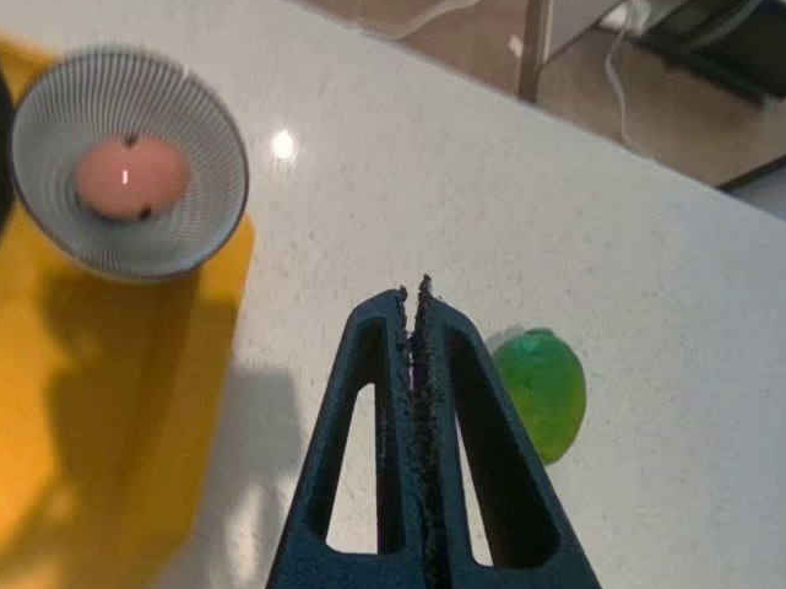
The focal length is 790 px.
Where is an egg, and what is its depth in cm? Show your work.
Location: (134, 169)
Edge pixels: (75, 177), (189, 177)
Span in pixels = 189 - 75 = 114 px
Real span ~ 5.6 cm
Depth = focal length * real span / span in pixels = 790 * 5.6 / 114 = 38.8 cm
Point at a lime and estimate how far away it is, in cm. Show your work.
Location: (537, 362)
Edge pixels: (522, 334), (574, 440)
Span in pixels = sqrt((574 - 522)**2 + (440 - 334)**2) = 118 px
Real span ~ 7.0 cm
Depth = focal length * real span / span in pixels = 790 * 7.0 / 118 = 46.9 cm
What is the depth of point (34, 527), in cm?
38.2
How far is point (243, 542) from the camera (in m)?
0.43
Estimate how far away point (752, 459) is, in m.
0.60
